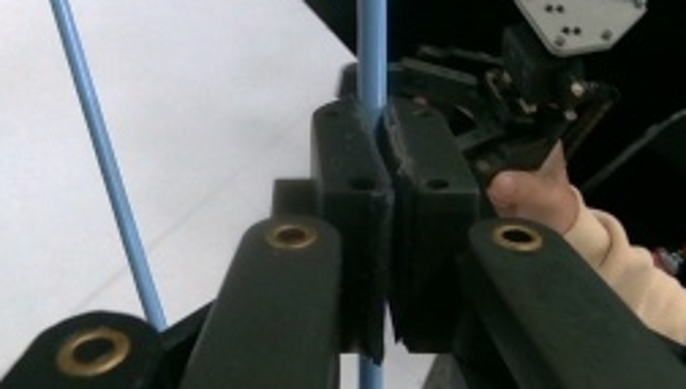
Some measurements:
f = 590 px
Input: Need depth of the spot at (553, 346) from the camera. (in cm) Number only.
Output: 6.0
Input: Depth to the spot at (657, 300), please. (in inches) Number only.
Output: 17.1
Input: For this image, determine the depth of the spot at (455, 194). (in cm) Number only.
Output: 8.5
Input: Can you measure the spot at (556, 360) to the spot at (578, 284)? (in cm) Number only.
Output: 1.5
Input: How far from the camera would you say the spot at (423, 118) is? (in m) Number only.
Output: 0.111
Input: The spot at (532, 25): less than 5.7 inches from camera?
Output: No.
